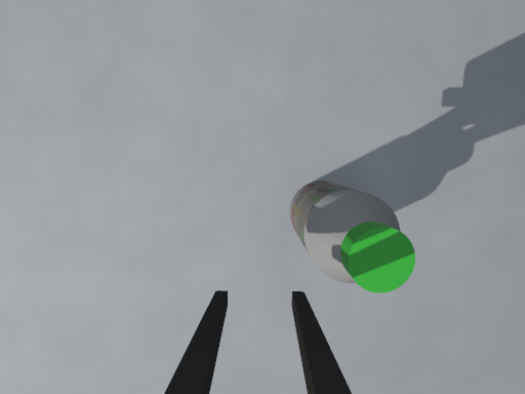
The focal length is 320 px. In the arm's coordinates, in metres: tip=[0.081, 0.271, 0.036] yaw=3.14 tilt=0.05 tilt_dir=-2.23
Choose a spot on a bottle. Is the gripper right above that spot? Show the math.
Bottle: at (352, 236)
Going straight down, the gripper lands at: (256, 228)
Error right in the picture ≈ 0.042 m
Error up in the picture ≈ 0.023 m (as if seen from straight overhead; perspective puts the point's pixel below the landing spot)
Picture right, in the arm's axes = (cos(yaw), sin(yaw)) = (cos(3.14), sin(3.14)) = (-1.000, 0.002)
Picture up, in the arm's axes = (-sin(yaw), cos(yaw)) = (-0.002, -1.000)
Move = error right × picture right + error up × picture up = 0.042 × (-1.000, 0.002) + 0.023 × (-0.002, -1.000) = (-0.042, -0.023) m
Goal = tip + move = (0.081, 0.271) + (-0.042, -0.023) = (0.039, 0.248) m
Length of the move = √((-0.042)² + (-0.023)²) = 0.048 m
Lined up (within 0.02 m)? 0.048 ≥ 0.02, so no
